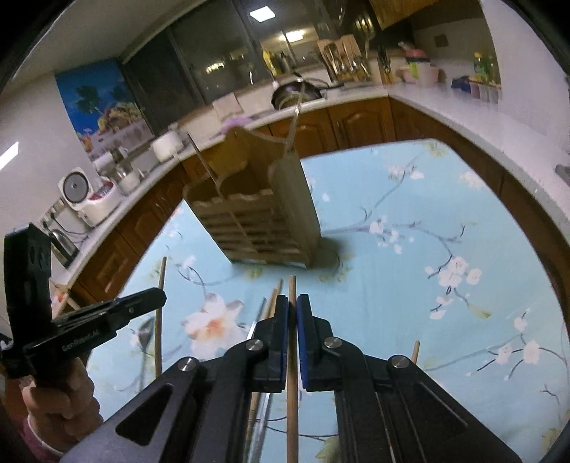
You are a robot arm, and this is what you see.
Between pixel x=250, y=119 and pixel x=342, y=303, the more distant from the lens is pixel x=250, y=119.
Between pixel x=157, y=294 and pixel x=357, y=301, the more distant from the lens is pixel x=357, y=301.
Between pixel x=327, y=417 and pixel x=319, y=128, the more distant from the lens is pixel x=319, y=128.
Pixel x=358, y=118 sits 102.1 centimetres from the camera.
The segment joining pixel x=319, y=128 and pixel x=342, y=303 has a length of 113.8 centimetres.
